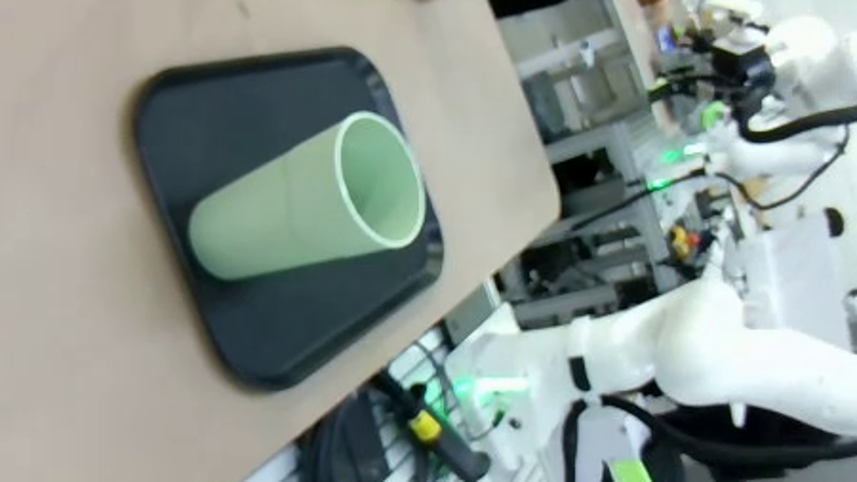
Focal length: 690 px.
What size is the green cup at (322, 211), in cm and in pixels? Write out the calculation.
Actual size ≈ 16.8 cm
Opposite edges: (212, 274), (413, 160)
Size in the image = √((413 − 212)² + (274 − 160)²) = 231 px
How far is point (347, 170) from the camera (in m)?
0.480
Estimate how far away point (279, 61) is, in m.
0.611
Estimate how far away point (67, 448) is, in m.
0.383
